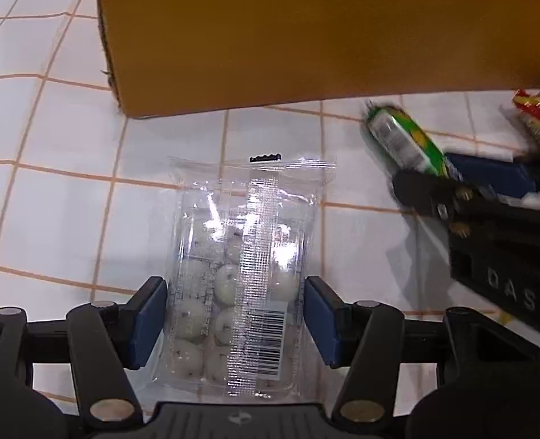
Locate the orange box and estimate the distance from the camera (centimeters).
(x=328, y=10), 15.1 cm

